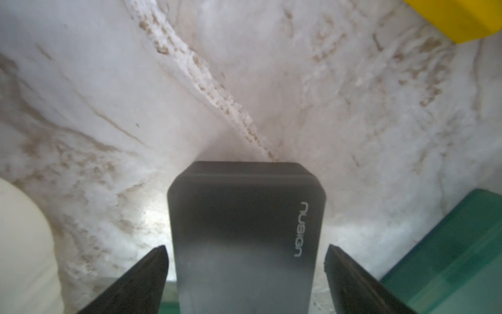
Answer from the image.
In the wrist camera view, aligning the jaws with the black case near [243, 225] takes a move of 3 millimetres left and 25 millimetres up.
